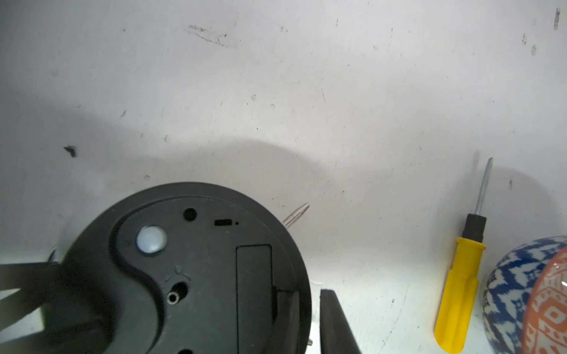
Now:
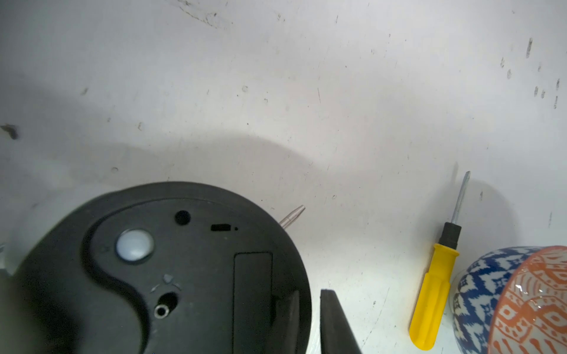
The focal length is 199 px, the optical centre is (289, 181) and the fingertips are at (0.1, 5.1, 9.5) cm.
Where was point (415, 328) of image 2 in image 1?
[440, 329]
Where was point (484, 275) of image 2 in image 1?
[514, 268]
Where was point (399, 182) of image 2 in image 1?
[412, 175]
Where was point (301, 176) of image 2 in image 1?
[309, 174]
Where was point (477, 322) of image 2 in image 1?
[509, 320]
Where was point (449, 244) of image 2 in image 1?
[474, 237]
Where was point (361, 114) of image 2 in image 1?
[365, 111]
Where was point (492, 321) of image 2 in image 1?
[524, 317]
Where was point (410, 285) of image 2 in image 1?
[432, 283]
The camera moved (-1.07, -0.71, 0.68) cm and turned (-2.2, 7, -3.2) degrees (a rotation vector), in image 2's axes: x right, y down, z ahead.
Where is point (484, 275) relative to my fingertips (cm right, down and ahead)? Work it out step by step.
In image 1: (514, 268)
Lens distortion: small
Without the rotation = (514, 268) rotated by (2.2, -7, 3.2) degrees = (458, 260)
Disparity in x = 458 - 484 = -26 px
Pixels from centre = 458 - 289 = 169 px
Depth = (focal length * move right - pixels from centre * move ahead) / disparity = (199 * (-1.07) - 169 * 0.68) / (-26) = (-212.93 - 114.92) / (-26) = -327.85 / (-26) = 12.6 cm
Right of the camera: about 12.4 cm
Down from the camera: about 5.6 cm
Offset = (right, down, depth) - fingertips = (12.4, 5.6, 12.6) - (0.1, 5.1, 9.5) = (12.3, 0.5, 3.1) cm
Between the fingers? no
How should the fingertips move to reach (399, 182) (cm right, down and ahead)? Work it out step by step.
In image 1: (412, 175)
Lens distortion: small
Without the rotation = (412, 175) rotated by (2.2, -7, 3.2) degrees = (381, 174)
Disparity in x = 381 - 399 = -18 px
Pixels from centre = 381 - 289 = 92 px
Depth = (focal length * move right - pixels from centre * move ahead) / disparity = (199 * (-1.07) - 92 * 0.68) / (-18) = (-212.93 - 62.56) / (-18) = -275.49 / (-18) = 15.3 cm
Right of the camera = (x - centre x) * depth / focal length = (399 - 289) * 15.3 / 199 = 8.5 cm
Down from the camera = (y - centre y) * depth / focal length = (182 - 181) * 15.3 / 199 = 0.1 cm
Offset = (right, down, depth) - fingertips = (8.5, 0.1, 15.3) - (0.1, 5.1, 9.5) = (8.4, -5.0, 5.8) cm
Between the fingers? no
